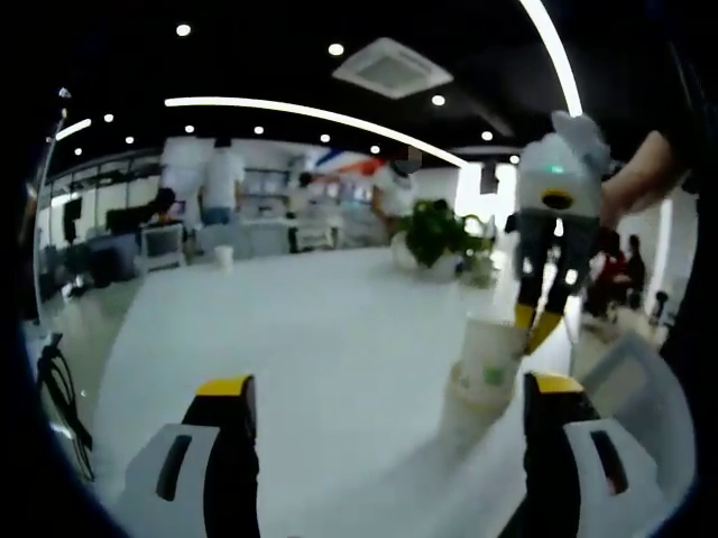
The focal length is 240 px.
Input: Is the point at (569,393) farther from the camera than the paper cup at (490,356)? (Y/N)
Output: N.
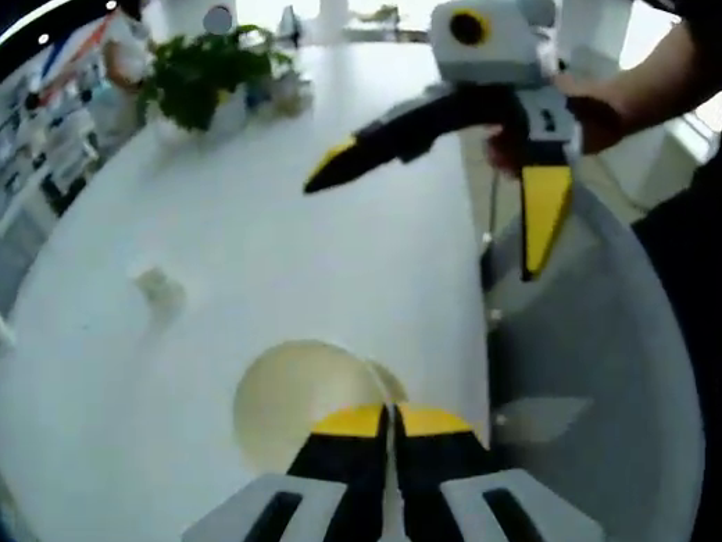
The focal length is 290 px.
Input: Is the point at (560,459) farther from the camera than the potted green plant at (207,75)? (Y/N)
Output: N.
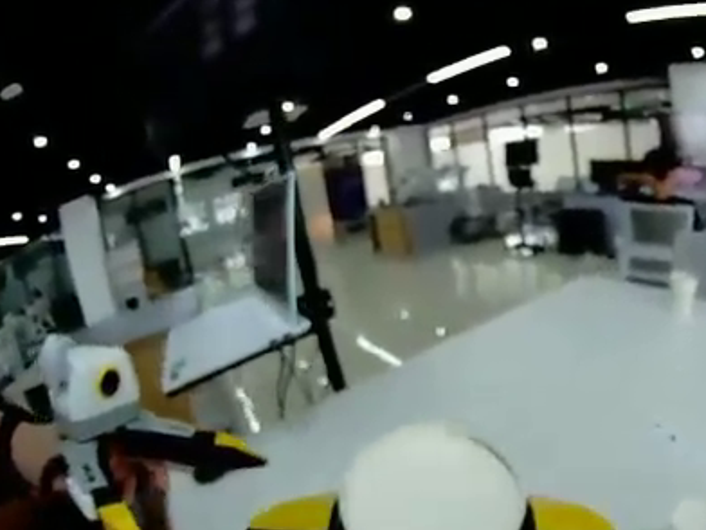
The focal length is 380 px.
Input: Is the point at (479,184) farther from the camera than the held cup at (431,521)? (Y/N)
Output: Y.
